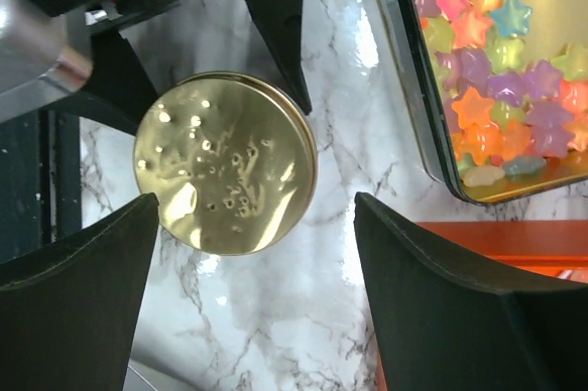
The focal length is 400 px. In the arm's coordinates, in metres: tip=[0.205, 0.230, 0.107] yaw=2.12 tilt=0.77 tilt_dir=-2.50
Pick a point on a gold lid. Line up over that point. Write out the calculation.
Gold lid: at (226, 156)
Where the gripper would land: (262, 190)
Error right in the image ≈ -0.015 m
Error up in the image ≈ 0.015 m
Image right, in the arm's axes = (cos(yaw), sin(yaw)) = (cos(2.12), sin(2.12)) = (-0.522, 0.853)
Image up, in the arm's axes = (-sin(yaw), cos(yaw)) = (-0.853, -0.522)
Move = error right × image right + error up × image up = -0.015 × (-0.522, 0.853) + 0.015 × (-0.853, -0.522) = (-0.005, -0.021) m
Goal = tip + move = (0.205, 0.230) + (-0.005, -0.021) = (0.200, 0.209) m
Length of the move = √((-0.005)² + (-0.021)²) = 0.022 m
Lined up before the move (within 0.02 m)? 0.022 ≥ 0.02, so no
